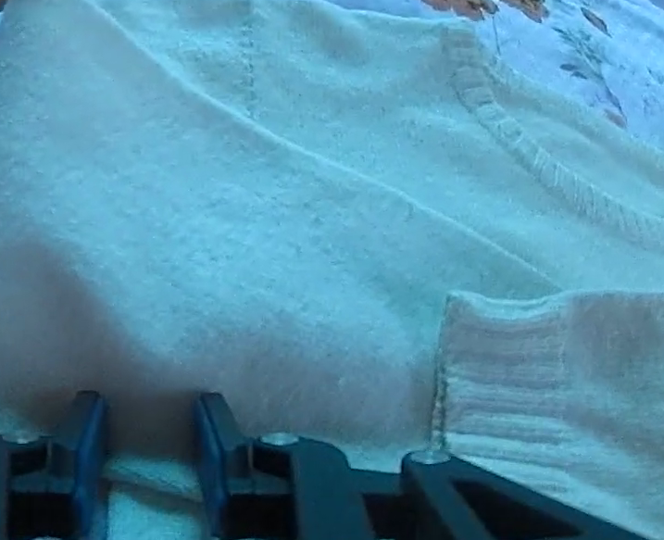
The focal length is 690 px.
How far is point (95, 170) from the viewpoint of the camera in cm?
16.5

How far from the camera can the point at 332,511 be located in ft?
0.277

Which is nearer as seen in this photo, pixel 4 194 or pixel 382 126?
pixel 4 194

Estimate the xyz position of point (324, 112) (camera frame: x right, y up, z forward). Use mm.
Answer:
(-2, 53, 233)

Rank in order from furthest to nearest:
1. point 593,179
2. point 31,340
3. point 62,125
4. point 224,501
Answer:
1. point 593,179
2. point 62,125
3. point 31,340
4. point 224,501

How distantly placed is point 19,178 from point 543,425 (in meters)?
0.147

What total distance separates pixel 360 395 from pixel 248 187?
0.215 feet

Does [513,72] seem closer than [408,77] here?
No

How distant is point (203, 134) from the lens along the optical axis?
191mm

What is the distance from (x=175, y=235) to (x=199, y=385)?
0.041 metres

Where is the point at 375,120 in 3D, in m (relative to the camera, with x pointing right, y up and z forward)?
(0.016, 0.052, 0.241)

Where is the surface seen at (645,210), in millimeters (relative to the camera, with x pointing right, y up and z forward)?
(143, 25, 288)

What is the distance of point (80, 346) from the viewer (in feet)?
0.468

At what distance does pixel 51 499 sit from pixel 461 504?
5.8cm

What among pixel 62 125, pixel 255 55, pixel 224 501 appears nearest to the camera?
pixel 224 501

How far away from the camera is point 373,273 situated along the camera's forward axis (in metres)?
0.195

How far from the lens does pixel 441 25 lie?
0.279m

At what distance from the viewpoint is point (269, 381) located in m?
0.160

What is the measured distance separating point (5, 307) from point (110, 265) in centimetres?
2.6

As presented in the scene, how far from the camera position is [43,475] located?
95mm

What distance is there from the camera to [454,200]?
0.765ft

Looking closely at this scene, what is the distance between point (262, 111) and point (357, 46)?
61mm
